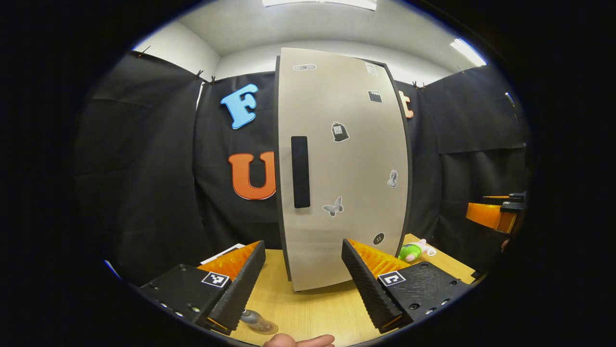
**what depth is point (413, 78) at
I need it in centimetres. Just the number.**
82

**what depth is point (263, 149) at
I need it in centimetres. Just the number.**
82

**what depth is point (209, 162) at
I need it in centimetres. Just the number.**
78

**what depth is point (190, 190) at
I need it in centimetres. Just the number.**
70

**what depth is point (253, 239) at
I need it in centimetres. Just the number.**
80

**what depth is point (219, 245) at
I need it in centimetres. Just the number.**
79

